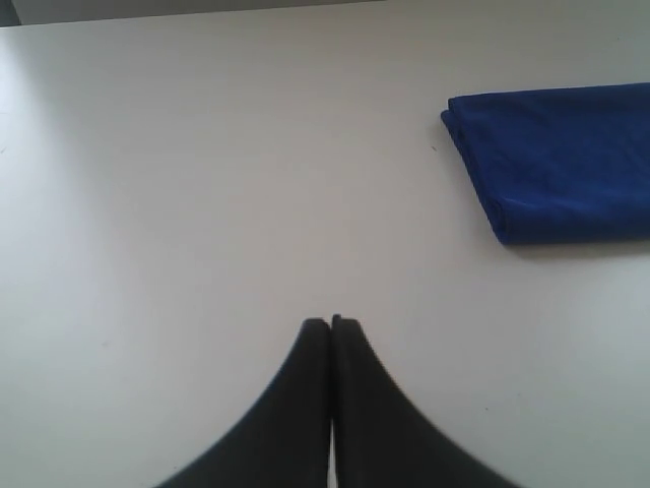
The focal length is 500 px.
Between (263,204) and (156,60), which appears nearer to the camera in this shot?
(263,204)

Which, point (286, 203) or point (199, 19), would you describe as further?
point (199, 19)

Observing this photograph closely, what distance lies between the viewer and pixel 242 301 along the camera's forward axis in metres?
0.290

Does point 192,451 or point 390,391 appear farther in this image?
point 192,451

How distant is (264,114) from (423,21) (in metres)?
0.265

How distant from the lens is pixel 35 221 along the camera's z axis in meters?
0.348

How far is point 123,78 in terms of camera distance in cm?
50.4

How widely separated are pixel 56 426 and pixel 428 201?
25.7cm

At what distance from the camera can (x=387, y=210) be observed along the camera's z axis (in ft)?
1.146

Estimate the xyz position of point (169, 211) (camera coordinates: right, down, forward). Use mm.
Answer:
(-109, -7, 353)

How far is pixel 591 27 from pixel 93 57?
547mm

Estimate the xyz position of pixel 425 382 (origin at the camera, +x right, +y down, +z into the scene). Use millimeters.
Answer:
(50, 80, 248)

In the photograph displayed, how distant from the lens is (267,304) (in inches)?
11.34

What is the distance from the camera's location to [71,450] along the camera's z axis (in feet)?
0.740

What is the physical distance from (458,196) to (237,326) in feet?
0.603

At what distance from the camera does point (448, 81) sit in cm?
48.5

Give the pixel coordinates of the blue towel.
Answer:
(560, 159)

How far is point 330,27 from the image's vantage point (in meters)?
0.589
